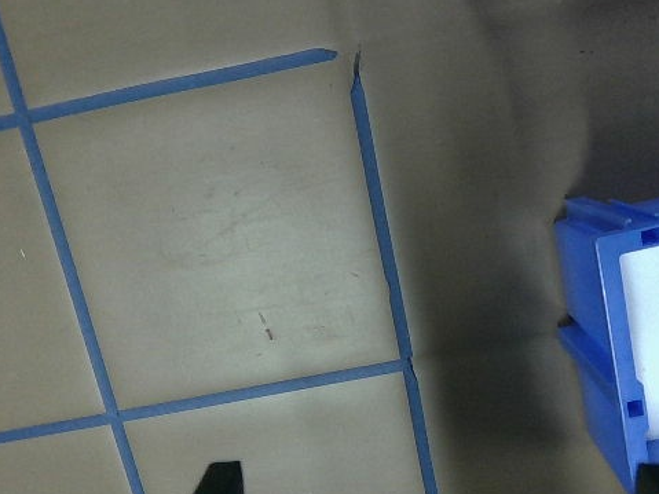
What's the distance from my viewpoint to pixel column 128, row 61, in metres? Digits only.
0.470

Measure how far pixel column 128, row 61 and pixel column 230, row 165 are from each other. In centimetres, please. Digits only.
10.1

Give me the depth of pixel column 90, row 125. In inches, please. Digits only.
18.9

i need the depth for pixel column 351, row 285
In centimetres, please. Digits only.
48.5

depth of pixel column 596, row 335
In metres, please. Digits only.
0.413

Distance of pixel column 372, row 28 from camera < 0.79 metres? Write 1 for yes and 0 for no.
1

